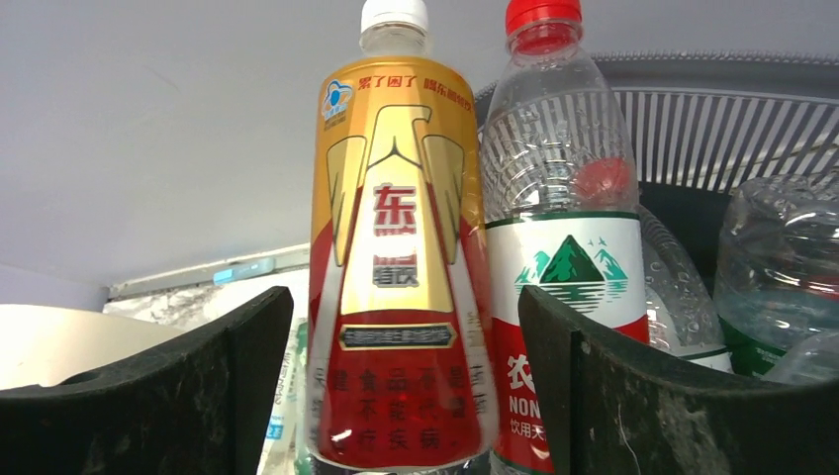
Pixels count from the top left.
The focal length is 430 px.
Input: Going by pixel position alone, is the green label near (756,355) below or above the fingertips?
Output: Below
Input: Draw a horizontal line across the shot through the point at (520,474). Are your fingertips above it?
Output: Yep
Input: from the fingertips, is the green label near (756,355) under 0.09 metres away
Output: Nope
